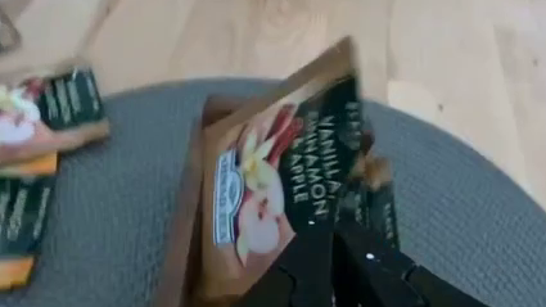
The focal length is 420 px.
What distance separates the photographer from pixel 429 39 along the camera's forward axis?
31.3 centimetres

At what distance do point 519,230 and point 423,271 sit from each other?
19.2cm

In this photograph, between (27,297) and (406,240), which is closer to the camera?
(27,297)

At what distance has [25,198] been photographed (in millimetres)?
189

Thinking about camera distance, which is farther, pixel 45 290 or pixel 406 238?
pixel 406 238

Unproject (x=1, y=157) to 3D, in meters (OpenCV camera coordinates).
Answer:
(-0.125, 0.002, 0.198)

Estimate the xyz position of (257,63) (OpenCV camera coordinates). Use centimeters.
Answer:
(-0.9, -5.7, 26.8)

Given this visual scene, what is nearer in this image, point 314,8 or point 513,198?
point 513,198

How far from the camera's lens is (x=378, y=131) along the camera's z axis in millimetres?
251

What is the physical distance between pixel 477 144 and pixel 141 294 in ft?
0.70

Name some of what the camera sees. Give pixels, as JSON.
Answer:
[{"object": "tan tea sachet", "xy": [276, 181]}]

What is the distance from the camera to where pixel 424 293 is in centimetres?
6.4

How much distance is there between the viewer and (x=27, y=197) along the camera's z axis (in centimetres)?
19.0

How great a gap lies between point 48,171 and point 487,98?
0.900 feet

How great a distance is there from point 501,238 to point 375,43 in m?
0.16

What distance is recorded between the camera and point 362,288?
0.246 ft

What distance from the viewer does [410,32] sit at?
0.31 m

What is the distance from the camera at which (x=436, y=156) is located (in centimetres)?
24.8
